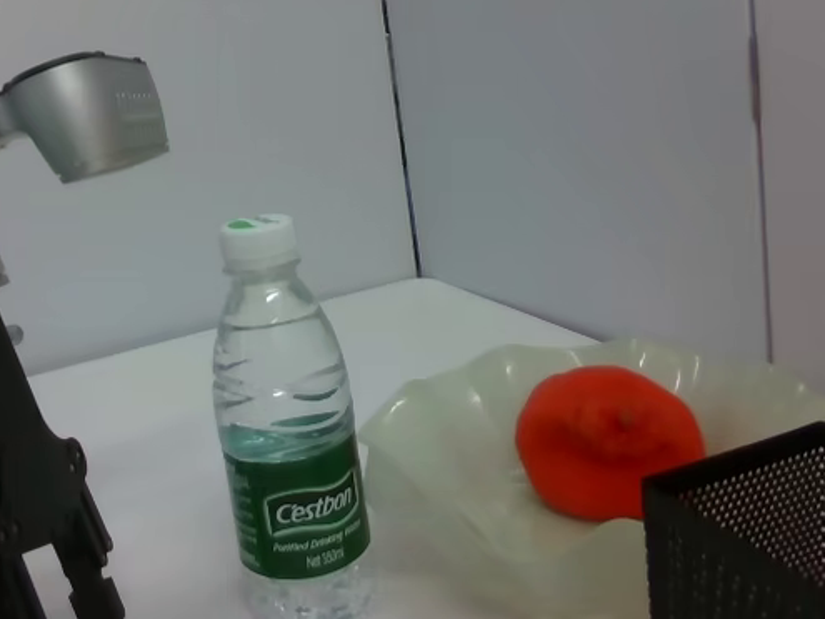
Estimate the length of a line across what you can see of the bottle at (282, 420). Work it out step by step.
Real size ≈ 5.8 cm
Opposite edges: (219, 429), (353, 410)
Size in the image = √((353 − 219)² + (429 − 410)²) = 135 px
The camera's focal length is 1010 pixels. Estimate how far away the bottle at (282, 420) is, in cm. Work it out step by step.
Depth = focal length × real size ÷ size in the image = 1010 × 5.8 ÷ 135 = 43.4 cm
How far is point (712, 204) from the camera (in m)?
0.61
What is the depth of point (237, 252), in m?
0.41
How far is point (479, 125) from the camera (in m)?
0.83
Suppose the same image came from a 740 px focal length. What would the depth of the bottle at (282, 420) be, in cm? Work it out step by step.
Depth = focal length × real size ÷ size in the image = 740 × 5.8 ÷ 135 = 31.8 cm
